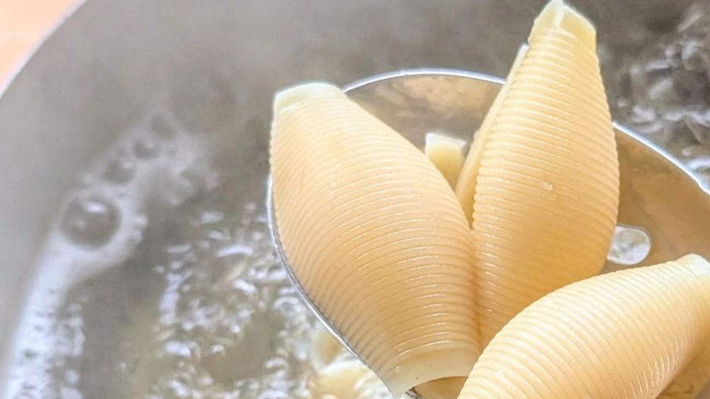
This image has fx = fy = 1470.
Width-wise, the pale yellow pasta at pixel 543,173 comes in at 0.023 metres.
The pale yellow pasta at pixel 543,173 is at a depth of 0.222 metres.
